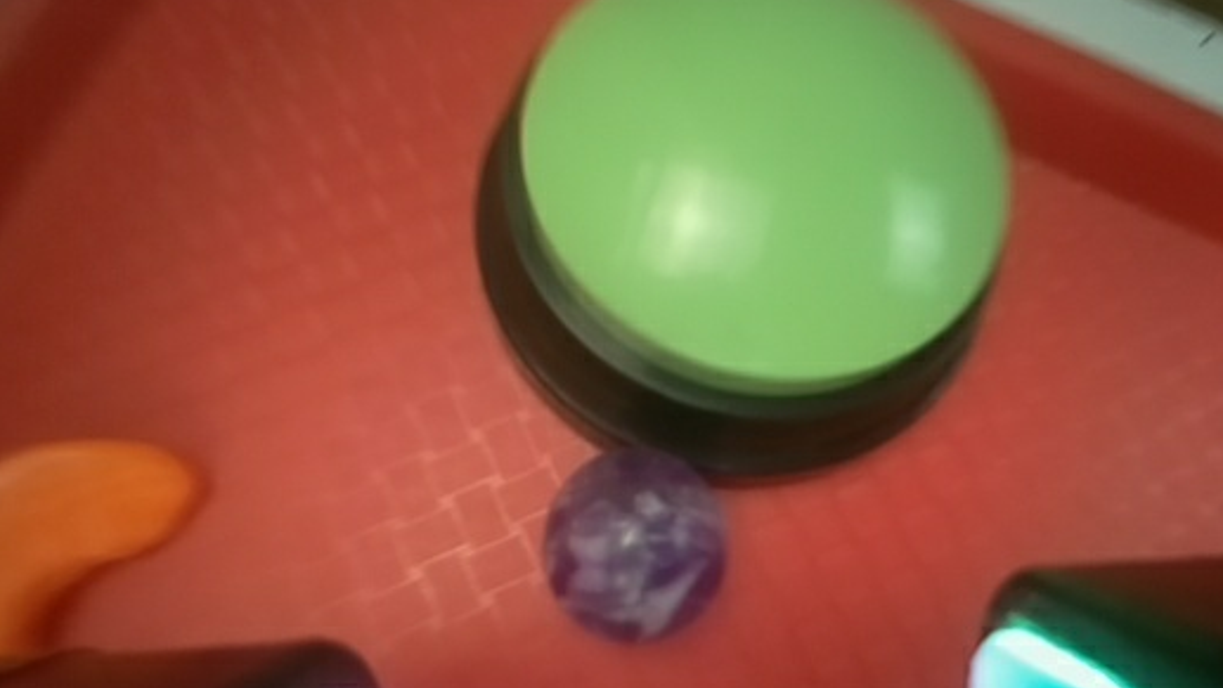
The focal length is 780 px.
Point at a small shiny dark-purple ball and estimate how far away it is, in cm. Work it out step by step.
Location: (639, 544)
Edge pixels: (626, 449), (644, 640)
Size in pixels = sqrt((644 - 626)^2 + (640 - 449)^2) = 192 px
Real size ≈ 2.6 cm
Distance from the camera = focal length * real size / size in pixels = 780 * 2.6 / 192 = 10.6 cm
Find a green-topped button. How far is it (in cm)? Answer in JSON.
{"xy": [760, 164], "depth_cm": 10.4}
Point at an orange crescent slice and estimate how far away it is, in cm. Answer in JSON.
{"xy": [72, 518], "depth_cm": 10.8}
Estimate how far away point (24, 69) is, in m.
0.126
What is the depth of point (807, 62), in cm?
10.8
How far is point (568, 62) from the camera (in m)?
0.108
